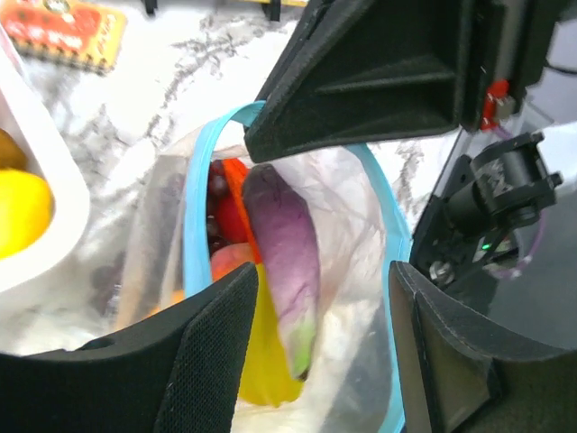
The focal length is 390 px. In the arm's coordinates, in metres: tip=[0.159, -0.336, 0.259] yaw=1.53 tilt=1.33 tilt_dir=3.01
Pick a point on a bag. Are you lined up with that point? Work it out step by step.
Bag: at (350, 400)
Spot straight below the gripper: (235, 347)
Offset right in the image ≈ 0.115 m
Offset up in the image ≈ -0.044 m
Image right, in the arm's axes = (cos(yaw), sin(yaw)) = (cos(1.53), sin(1.53)) = (0.041, 0.999)
Image up, in the arm's axes = (-sin(yaw), cos(yaw)) = (-0.999, 0.041)
Move = offset right × image right + offset up × image up = 0.115 × (0.041, 0.999) + (-0.044) × (-0.999, 0.041) = (0.049, 0.113) m
New position = tip + move = (0.159, -0.336) + (0.049, 0.113) = (0.208, -0.223) m
Length of the move = √(0.049² + 0.113²) = 0.123 m
Lined up (within 0.02 m)? 0.123 ≥ 0.02, so no
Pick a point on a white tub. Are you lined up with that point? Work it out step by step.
White tub: at (4, 288)
Spot straight below the gripper: (235, 347)
Offset right in the image ≈ -0.132 m
Offset up in the image ≈ 0.005 m
Image right, in the arm's axes = (cos(yaw), sin(yaw)) = (cos(1.53), sin(1.53)) = (0.041, 0.999)
Image up, in the arm's axes = (-sin(yaw), cos(yaw)) = (-0.999, 0.041)
Move = offset right × image right + offset up × image up = -0.132 × (0.041, 0.999) + 0.005 × (-0.999, 0.041) = (-0.010, -0.132) m
New position = tip + move = (0.159, -0.336) + (-0.010, -0.132) = (0.149, -0.468) m
Length of the move = √((-0.010)² + (-0.132)²) = 0.132 m
Lined up (within 0.02 m)? 0.132 ≥ 0.02, so no
